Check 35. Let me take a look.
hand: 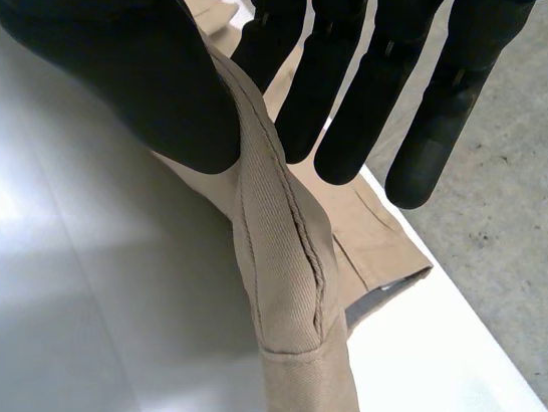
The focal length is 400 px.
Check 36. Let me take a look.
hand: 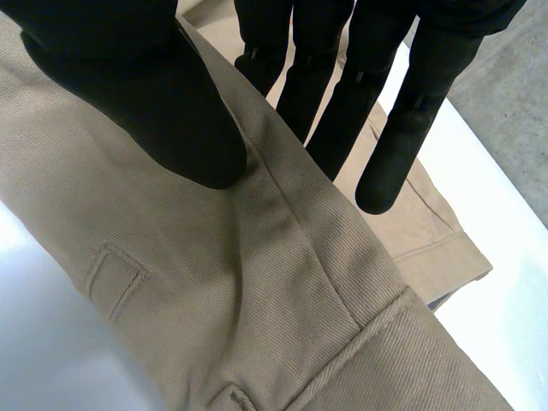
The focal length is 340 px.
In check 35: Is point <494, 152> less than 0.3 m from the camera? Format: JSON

{"answer": false}

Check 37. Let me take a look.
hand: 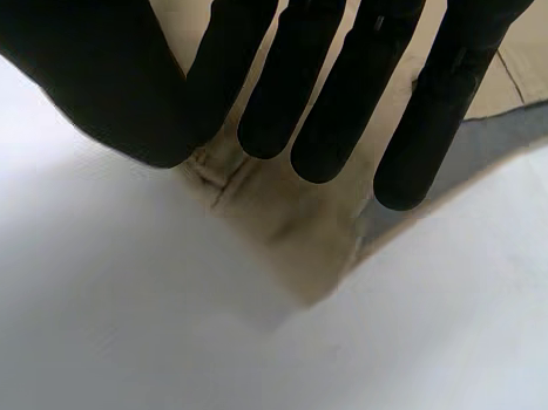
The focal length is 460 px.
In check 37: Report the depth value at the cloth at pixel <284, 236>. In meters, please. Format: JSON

{"answer_m": 0.201}

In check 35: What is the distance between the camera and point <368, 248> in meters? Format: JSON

{"answer_m": 0.419}

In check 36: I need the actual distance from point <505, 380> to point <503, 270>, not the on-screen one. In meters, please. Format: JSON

{"answer_m": 0.146}

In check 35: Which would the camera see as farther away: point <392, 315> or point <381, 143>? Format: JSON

{"answer": "point <381, 143>"}

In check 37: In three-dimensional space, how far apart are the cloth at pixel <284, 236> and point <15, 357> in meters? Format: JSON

{"answer_m": 0.112}

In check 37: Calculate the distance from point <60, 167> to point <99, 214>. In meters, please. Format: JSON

{"answer_m": 0.025}

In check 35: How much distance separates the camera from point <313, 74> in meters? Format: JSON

{"answer_m": 0.143}

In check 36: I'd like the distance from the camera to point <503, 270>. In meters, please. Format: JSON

{"answer_m": 0.381}

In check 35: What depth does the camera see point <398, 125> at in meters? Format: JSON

{"answer_m": 0.637}

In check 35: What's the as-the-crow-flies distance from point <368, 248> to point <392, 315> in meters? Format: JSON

{"answer_m": 0.082}

